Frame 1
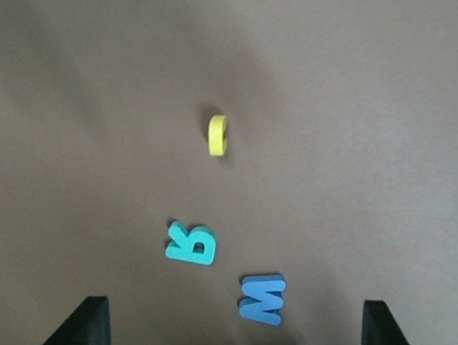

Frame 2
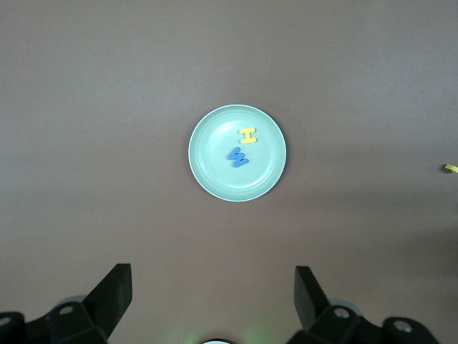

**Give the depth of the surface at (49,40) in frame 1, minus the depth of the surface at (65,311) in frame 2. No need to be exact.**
7 inches

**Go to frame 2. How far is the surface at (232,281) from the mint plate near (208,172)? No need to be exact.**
10 inches

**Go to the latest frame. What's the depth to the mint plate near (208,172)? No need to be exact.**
23 inches

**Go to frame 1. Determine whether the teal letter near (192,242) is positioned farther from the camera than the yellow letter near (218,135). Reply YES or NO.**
YES

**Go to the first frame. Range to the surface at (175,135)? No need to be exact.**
11 inches

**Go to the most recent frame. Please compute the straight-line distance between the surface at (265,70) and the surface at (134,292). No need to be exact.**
24 inches

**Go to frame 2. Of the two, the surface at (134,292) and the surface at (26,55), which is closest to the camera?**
the surface at (26,55)

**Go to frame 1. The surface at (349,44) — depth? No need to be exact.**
10 inches

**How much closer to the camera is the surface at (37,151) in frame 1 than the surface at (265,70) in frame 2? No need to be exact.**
10 inches

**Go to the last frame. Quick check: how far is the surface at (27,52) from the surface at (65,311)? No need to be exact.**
27 inches

